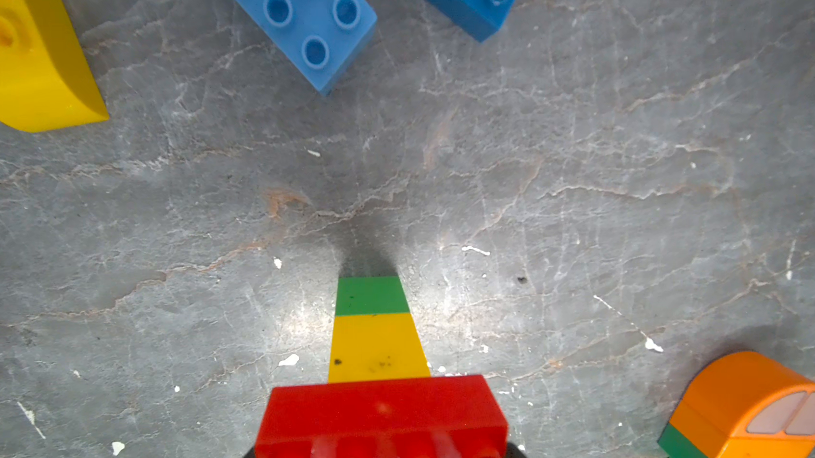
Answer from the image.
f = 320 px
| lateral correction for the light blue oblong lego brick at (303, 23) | Left. |
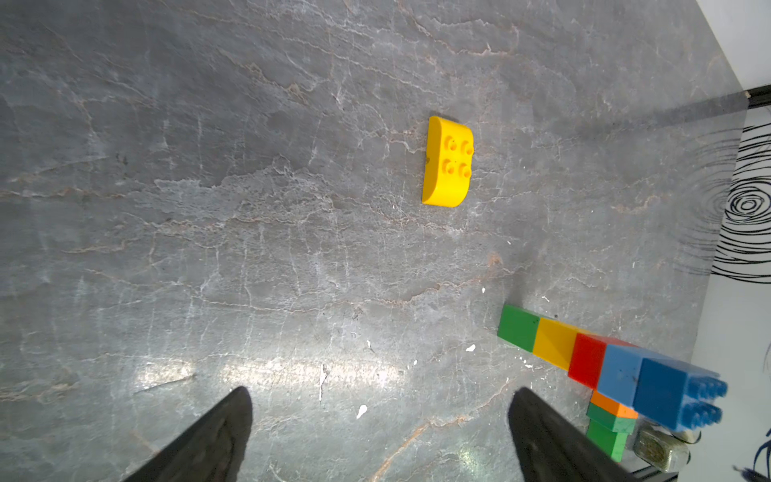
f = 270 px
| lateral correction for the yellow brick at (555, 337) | Right. |
